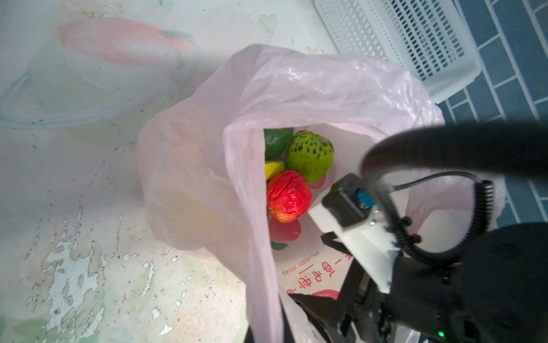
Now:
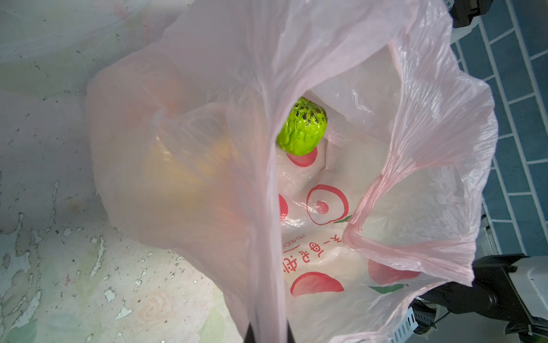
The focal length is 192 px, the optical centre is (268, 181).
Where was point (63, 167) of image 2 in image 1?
[126, 204]
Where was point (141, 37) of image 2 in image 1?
[189, 96]
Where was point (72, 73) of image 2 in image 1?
[136, 127]
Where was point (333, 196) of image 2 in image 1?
hidden
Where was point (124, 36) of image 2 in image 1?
[176, 96]
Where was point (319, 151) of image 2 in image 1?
hidden
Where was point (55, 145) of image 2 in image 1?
[121, 186]
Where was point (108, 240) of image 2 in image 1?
[156, 265]
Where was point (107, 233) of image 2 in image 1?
[156, 259]
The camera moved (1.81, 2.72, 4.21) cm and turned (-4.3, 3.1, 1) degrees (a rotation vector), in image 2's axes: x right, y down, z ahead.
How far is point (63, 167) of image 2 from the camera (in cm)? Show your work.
Same point in image 1: (126, 204)
Lens distortion: small
Without the rotation = (126, 204) rotated by (4.3, -3.1, -1) degrees = (111, 193)
Disparity in x = 111 − 63 = 48 px
Pixels from centre = 111 − 268 = -157 px
Depth = (focal length × move right − pixels from centre × move ahead) / disparity = (192 × 1.81 − (-157) × 4.21) / 48 = (347.52 − (-660.97)) / 48 = 1008.49 / 48 = 21.0 cm
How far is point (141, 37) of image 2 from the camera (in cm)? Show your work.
Same point in image 1: (189, 96)
Lens distortion: small, but non-square pixels can throw off triangulation
Depth by eye ≈ 25.2 cm
